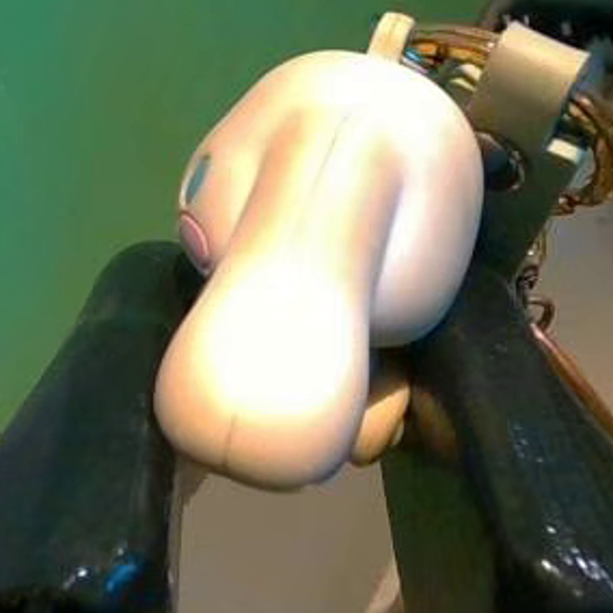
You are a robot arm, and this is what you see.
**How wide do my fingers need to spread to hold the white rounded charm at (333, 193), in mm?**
Approx. 25 mm

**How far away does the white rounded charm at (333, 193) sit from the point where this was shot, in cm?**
Approx. 7.0 cm

